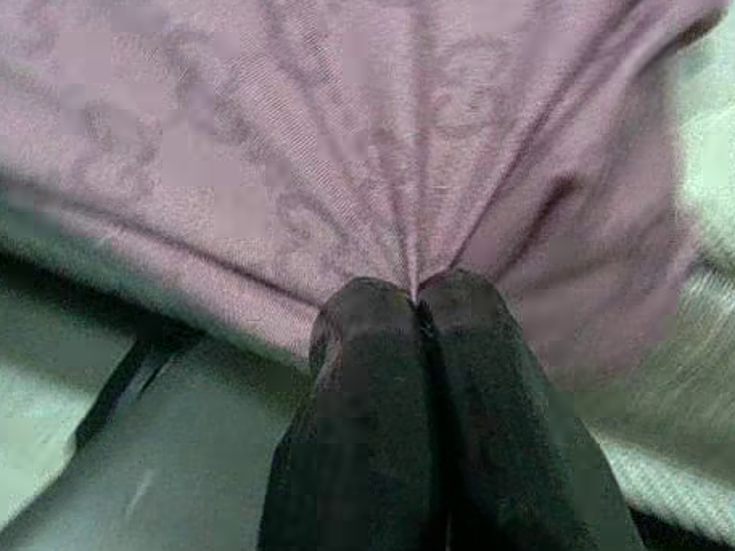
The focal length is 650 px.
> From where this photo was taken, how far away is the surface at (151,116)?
About 115mm from the camera.
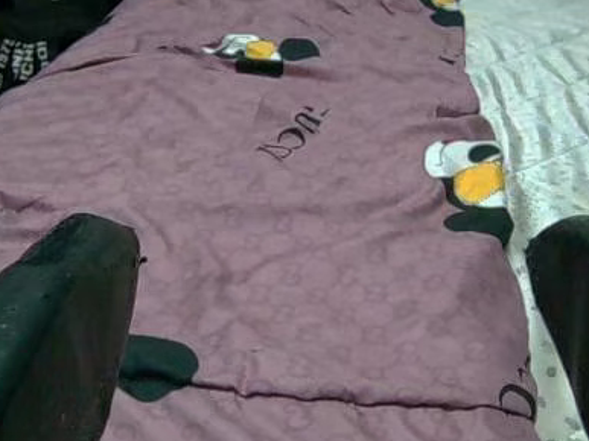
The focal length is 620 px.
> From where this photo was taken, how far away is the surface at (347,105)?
About 573mm from the camera.
